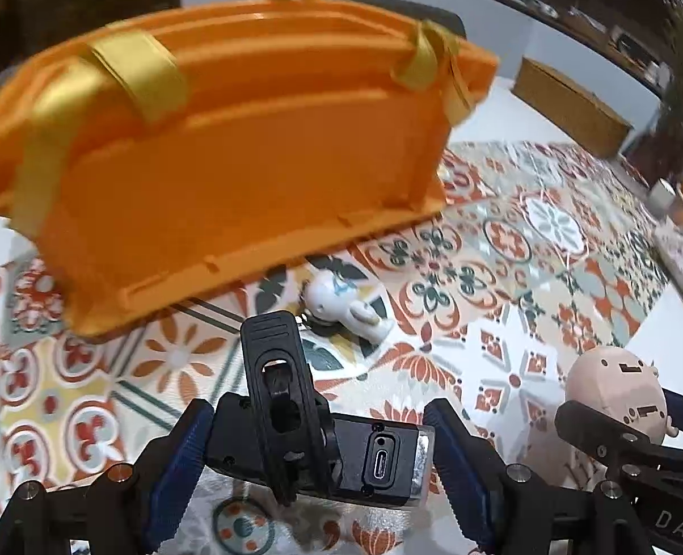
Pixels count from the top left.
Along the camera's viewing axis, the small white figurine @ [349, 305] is 186 millimetres out.
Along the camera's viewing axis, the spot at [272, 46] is 112 millimetres out.
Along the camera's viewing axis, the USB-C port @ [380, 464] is 89 millimetres out.
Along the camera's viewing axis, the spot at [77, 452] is 131 millimetres out.
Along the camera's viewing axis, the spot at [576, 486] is 158 millimetres out.
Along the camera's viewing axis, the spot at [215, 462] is 89 millimetres out.
